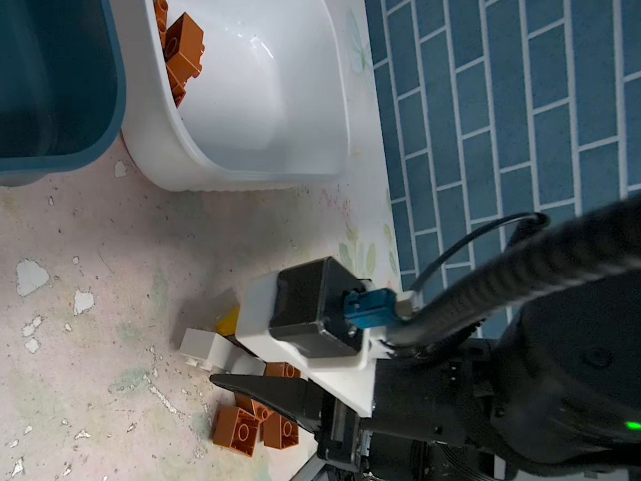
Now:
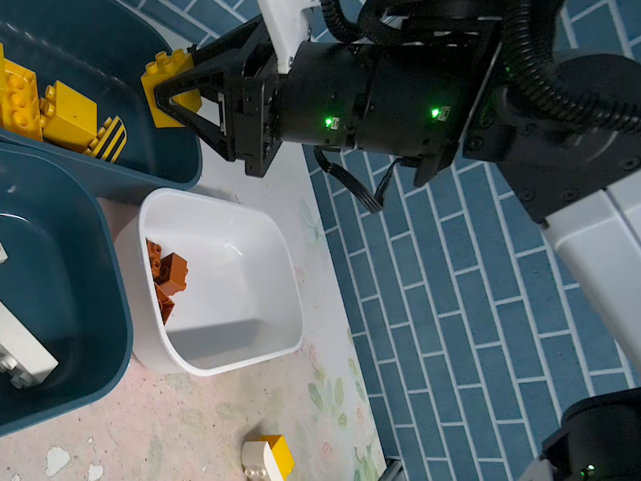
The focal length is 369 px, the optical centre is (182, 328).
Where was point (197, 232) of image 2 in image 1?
[217, 6]
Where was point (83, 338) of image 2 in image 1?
[56, 109]
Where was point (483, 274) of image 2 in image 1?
[575, 110]
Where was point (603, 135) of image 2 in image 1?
moved
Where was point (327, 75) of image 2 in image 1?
moved
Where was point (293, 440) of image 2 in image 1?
hidden
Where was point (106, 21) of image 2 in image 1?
out of view
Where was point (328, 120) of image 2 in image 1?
moved
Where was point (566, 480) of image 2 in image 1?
moved
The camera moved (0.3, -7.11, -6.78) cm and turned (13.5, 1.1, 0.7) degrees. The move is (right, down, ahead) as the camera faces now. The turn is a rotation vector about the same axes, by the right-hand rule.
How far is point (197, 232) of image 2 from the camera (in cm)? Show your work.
Match in image 1: (217, 6)
Lens distortion: small, but non-square pixels can throw off triangulation
Estimated depth ≈ 43.5 cm
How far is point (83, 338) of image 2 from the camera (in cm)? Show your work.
Match in image 1: (56, 109)
Lens distortion: small, but non-square pixels can throw off triangulation
Estimated depth ≈ 30.6 cm
